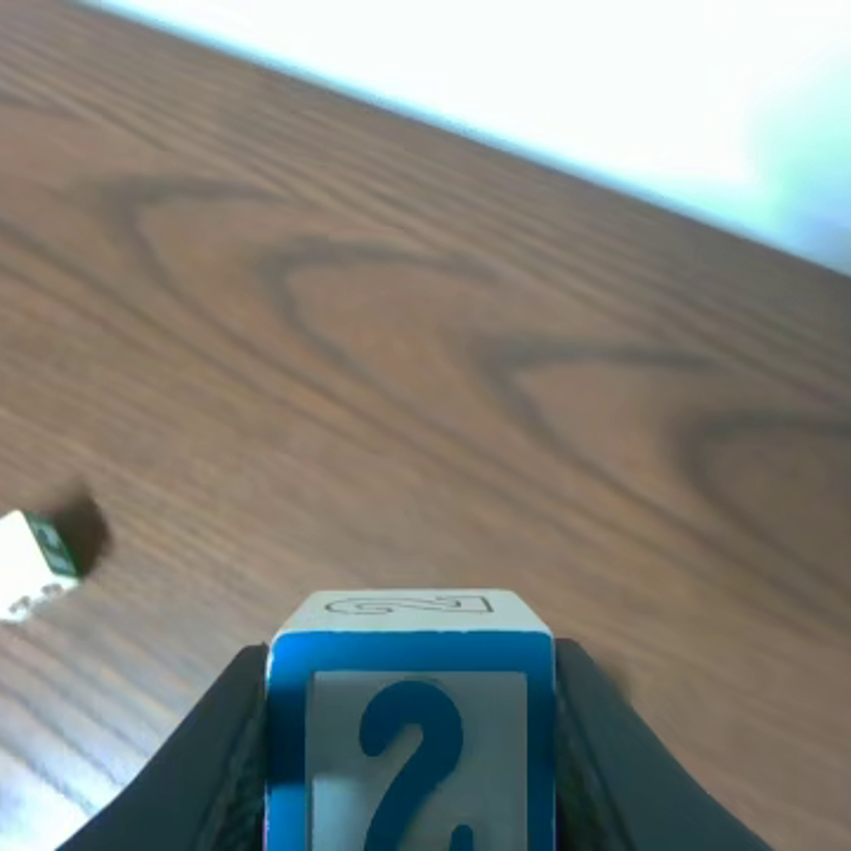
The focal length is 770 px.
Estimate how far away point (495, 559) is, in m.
0.319
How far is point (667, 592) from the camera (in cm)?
31.3
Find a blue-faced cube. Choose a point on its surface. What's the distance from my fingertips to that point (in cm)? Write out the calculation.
Where the fingertips would meet: at (395, 703), depth ≈ 9.5 cm
Blue-faced cube: at (412, 677), depth ≈ 7.9 cm
Forward = object depth − fingertip depth = 7.9 − 9.5 = -1.6 cm
Right of the fingertips ≈ 0.2 cm
Down from the fingertips ≈ -0.9 cm
Straight-line distance = √(forward² + right² + down²) = √((-1.6)² + 0.2² + (-0.9)²) = 1.8 cm
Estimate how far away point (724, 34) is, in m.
0.286
